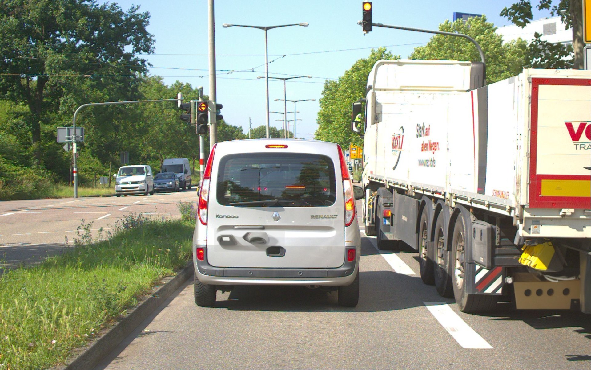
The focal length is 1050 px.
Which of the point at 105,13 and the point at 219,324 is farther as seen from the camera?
the point at 105,13

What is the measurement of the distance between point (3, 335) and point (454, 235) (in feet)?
18.3

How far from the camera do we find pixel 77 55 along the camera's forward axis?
244ft

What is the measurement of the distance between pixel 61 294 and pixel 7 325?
1.24 metres

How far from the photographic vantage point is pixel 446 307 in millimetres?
11418

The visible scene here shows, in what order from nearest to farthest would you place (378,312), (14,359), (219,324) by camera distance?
(14,359), (219,324), (378,312)

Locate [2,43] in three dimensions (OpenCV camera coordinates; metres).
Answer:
(-20.34, -9.55, 73.70)

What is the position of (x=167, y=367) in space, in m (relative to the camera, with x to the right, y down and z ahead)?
(-0.95, 1.40, 7.96)

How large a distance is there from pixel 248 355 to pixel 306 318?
7.28 feet

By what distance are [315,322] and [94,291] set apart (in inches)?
84.1

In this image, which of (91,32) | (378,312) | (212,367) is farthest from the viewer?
(91,32)

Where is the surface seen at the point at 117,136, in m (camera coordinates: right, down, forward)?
(-12.72, -3.19, 76.31)

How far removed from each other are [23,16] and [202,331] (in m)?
69.1

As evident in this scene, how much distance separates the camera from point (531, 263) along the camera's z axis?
911 cm

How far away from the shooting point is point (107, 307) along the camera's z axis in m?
9.07

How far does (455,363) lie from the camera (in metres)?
8.02

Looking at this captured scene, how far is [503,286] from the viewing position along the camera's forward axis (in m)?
10.2

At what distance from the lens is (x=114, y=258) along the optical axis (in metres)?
13.7

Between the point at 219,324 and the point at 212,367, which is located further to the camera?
the point at 219,324

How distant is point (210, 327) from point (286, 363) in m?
2.09

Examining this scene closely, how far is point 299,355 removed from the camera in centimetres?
853

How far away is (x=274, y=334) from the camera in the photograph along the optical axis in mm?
9602
